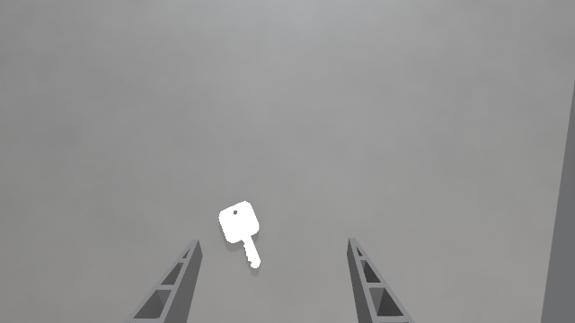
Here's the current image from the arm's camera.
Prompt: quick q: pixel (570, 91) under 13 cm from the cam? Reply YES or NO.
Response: NO

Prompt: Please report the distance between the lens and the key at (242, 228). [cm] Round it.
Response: 22 cm

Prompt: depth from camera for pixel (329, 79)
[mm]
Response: 256 mm

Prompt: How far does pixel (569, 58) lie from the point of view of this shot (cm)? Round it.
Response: 25 cm

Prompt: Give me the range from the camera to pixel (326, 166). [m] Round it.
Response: 0.23 m

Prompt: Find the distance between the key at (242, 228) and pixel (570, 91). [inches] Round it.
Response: 11 in

